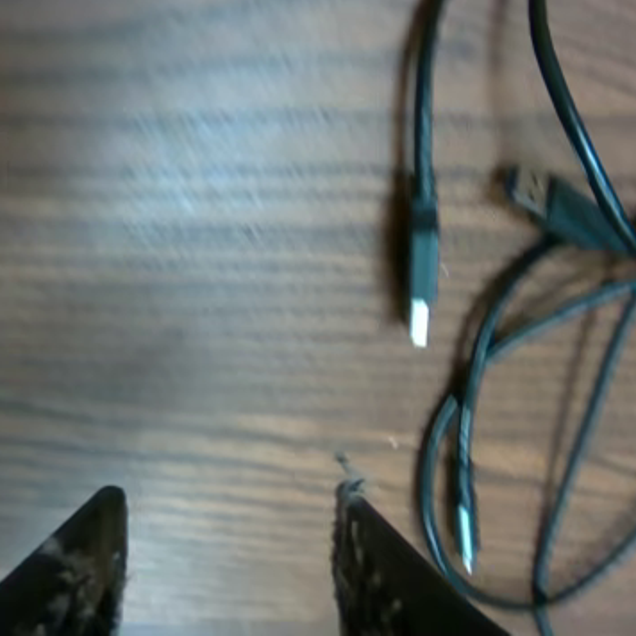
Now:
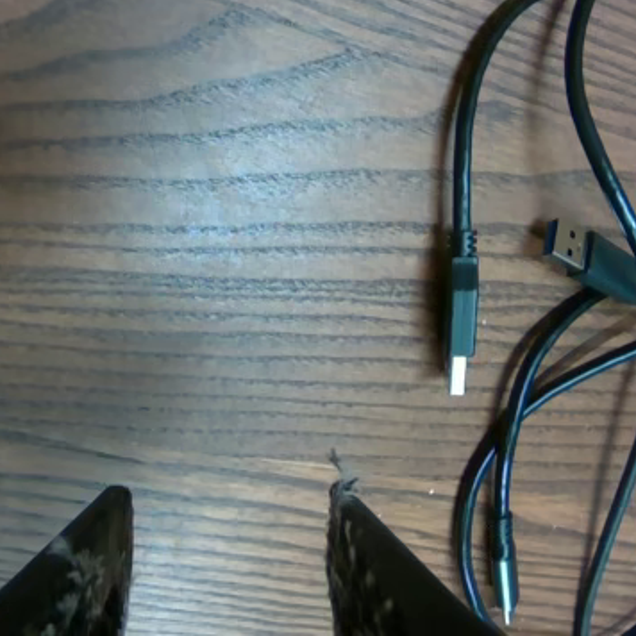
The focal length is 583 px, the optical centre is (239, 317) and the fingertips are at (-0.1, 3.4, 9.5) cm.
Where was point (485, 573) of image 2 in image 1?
[447, 524]
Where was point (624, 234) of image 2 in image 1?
[588, 183]
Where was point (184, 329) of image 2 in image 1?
[137, 281]
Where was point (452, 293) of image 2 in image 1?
[414, 244]
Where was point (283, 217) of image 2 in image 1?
[238, 160]
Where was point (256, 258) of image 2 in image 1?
[210, 205]
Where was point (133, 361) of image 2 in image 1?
[83, 315]
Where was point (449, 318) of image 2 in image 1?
[410, 268]
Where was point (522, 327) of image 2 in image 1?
[483, 274]
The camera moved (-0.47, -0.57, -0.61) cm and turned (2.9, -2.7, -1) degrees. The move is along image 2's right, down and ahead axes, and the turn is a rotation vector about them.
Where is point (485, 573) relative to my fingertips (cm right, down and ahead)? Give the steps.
Match in image 1: (447, 524)
Lens distortion: small
Corrected for the turn = (447, 524) rotated by (-2.9, 2.7, 1) degrees = (479, 566)
Shift in y = 566 - 573 = -7 px, too small to triangulate
Depth ≈ 20.5 cm
Right of the camera ≈ 8.8 cm
Down from the camera ≈ 9.1 cm
From the fingertips = (right, down, depth) - fingertips = (8.8, 9.1, 20.5) - (-0.1, 3.4, 9.5) = (8.9, 5.7, 11.0) cm
Would closing now pinch that exact spot? no
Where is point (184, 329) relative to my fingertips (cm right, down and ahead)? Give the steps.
Match in image 1: (137, 281)
Lens distortion: small
Corrected for the turn = (137, 281) rotated by (-2.9, 2.7, 1) degrees = (166, 309)
Shift in y = 309 - 329 = -20 px
Pixels from centre = 309 - 317 = -8 px
Depth = (focal length × move down - pixels from centre × move ahead) / shift = (583 × (-0.57) - (-8) × (-0.61)) / (-20) = (-332.31 - 4.88) / (-20) = -337.19 / (-20) = 16.9 cm
Right of the camera = (x - centre x) × depth / focal length = (184 - 239) × 16.9 / 583 = -1.6 cm
Down from the camera = (y - centre y) × depth / focal length = (329 - 317) × 16.9 / 583 = 0.3 cm
From the fingertips = (right, down, depth) - fingertips = (-1.6, 0.3, 16.9) - (-0.1, 3.4, 9.5) = (-1.5, -3.1, 7.4) cm
Would closing now pinch that exact spot? no
